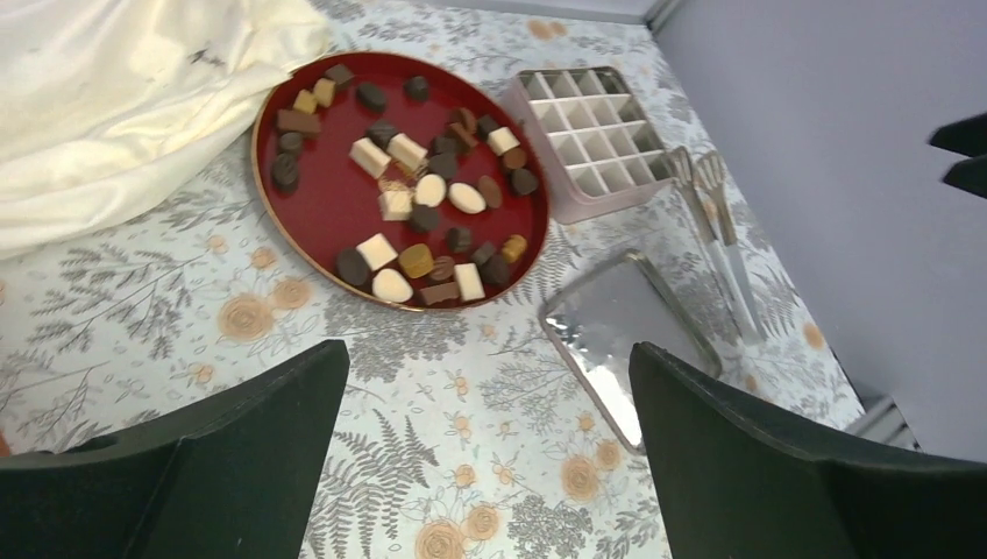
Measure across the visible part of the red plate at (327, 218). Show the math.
Physical span ≈ 29.7 cm
Opposite edges: (260, 111), (539, 251)
Span in pixels = √((539 - 260)² + (251 - 111)²) = 312 px
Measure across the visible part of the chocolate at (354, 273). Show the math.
Physical span ≈ 3.6 cm
Opposite edges: (342, 251), (362, 286)
Span in pixels = √((362 - 342)² + (286 - 251)²) = 40 px
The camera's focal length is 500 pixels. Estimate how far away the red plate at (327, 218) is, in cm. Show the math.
Distance = focal length × physical span / span in pixels = 500 × 29.7 / 312 = 47.6 cm
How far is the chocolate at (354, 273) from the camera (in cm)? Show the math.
Distance = focal length × physical span / span in pixels = 500 × 3.6 / 40 = 45.0 cm
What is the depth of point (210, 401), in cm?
9.5
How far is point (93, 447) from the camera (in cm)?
7.3
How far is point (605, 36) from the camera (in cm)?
79.3
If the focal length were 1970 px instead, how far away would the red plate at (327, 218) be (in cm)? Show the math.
Distance = focal length × physical span / span in pixels = 1970 × 29.7 / 312 = 187.5 cm
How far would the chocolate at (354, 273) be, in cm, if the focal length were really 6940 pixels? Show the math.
Distance = focal length × physical span / span in pixels = 6940 × 3.6 / 40 = 624.6 cm
